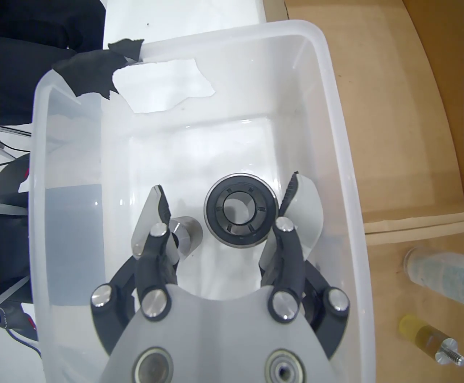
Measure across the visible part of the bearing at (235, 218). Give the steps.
Real span ≈ 5.0 cm
Endpoints: (223, 243), (257, 177)
Span in the image = sqrt((257 - 223)^2 + (243 - 177)^2) = 74 px
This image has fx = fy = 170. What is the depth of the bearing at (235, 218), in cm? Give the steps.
Depth = focal length * real span / span in the image = 170 * 5.0 / 74 = 11.5 cm
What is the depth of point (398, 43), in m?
0.190
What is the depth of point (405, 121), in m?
0.180
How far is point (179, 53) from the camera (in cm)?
10.9
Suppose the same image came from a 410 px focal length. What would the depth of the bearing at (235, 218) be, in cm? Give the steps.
Depth = focal length * real span / span in the image = 410 * 5.0 / 74 = 27.7 cm
